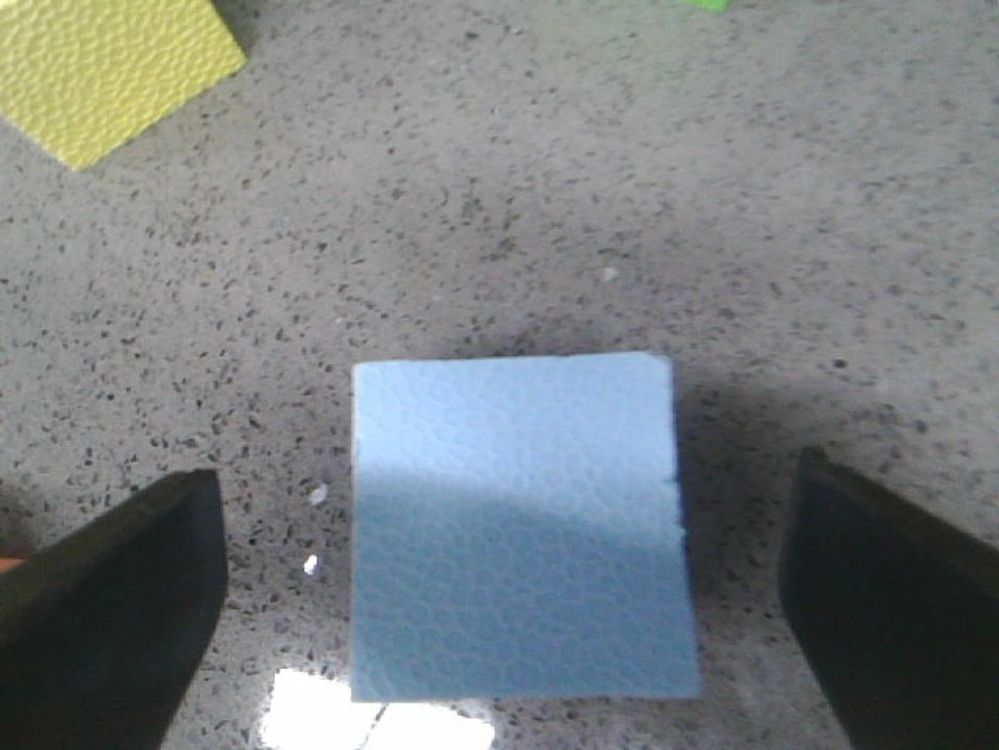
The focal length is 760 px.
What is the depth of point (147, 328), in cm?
21.2
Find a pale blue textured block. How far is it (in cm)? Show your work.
Location: (522, 566)
Edge pixels: (520, 358), (525, 695)
Span in the image = √((525 - 520)² + (695 - 358)²) = 337 px
Actual span ≈ 5.8 cm
Depth = focal length · actual span / span in the image = 760 · 5.8 / 337 = 13.1 cm
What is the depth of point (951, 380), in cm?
19.9
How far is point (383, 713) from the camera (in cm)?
18.5
